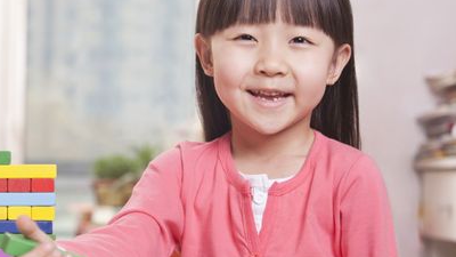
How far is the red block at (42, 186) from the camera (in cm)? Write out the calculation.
Opposite edges: (31, 185), (54, 185)
True size ≈ 2.1 cm
Size in pixels = 54 − 31 = 23 px
Focal length ≈ 1550 px
Depth = focal length × true size ÷ size in pixels = 1550 × 2.1 ÷ 23 = 141.5 cm
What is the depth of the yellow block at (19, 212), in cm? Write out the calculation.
Opposite edges: (7, 213), (31, 212)
True size ≈ 2.2 cm
Size in pixels = √((31 − 7)² + (213 − 212)²) = 24 px
Depth = focal length × true size ÷ size in pixels = 1550 × 2.2 ÷ 24 = 142.1 cm
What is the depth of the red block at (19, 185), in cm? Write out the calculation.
Opposite edges: (7, 185), (30, 185)
True size ≈ 2.1 cm
Size in pixels = 30 − 7 = 23 px
Depth = focal length × true size ÷ size in pixels = 1550 × 2.1 ÷ 23 = 141.5 cm
